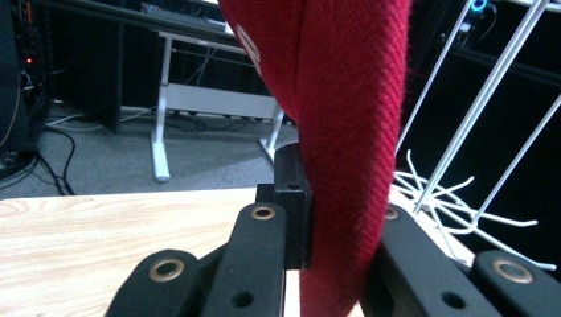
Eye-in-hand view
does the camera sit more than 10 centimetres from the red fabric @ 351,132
No

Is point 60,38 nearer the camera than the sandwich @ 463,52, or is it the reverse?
Sandwich not visible

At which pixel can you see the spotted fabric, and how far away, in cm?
Not in view

